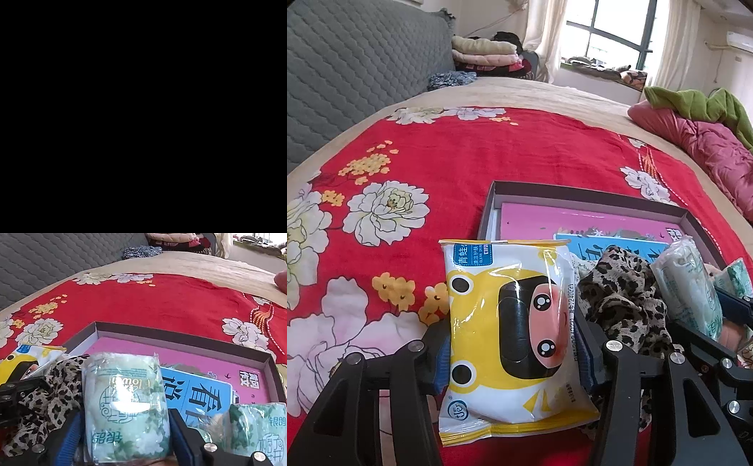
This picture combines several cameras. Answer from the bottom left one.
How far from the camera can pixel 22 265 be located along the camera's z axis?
1.719 ft

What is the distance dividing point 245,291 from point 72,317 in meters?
0.586

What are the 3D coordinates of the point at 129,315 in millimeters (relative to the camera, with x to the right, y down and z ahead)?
(-28, -73, 369)

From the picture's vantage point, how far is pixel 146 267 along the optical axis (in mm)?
792

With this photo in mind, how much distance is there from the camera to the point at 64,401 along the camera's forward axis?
0.105 metres

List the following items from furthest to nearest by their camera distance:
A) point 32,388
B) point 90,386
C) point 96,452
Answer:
point 32,388, point 90,386, point 96,452

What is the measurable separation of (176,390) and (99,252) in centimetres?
102.7

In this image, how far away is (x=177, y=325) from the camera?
33.2 centimetres

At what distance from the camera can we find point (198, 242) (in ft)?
4.886

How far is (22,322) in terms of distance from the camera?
13.78 inches

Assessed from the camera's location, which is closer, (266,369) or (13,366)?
(13,366)

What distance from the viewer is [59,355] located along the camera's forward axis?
163mm

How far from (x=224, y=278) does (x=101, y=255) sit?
0.720 meters

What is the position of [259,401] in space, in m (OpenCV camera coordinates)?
(0.149, 0.060, 0.184)

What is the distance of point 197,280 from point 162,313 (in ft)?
0.760

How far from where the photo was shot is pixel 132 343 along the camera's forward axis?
290mm

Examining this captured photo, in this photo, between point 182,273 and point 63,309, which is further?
point 182,273

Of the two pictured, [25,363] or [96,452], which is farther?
[25,363]

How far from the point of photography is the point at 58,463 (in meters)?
0.059

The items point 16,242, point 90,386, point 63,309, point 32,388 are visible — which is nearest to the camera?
point 90,386

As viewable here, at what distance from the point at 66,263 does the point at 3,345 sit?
2.041 ft

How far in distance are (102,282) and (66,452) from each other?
55.4 centimetres

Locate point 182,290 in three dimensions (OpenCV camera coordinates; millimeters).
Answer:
(108, -163, 463)
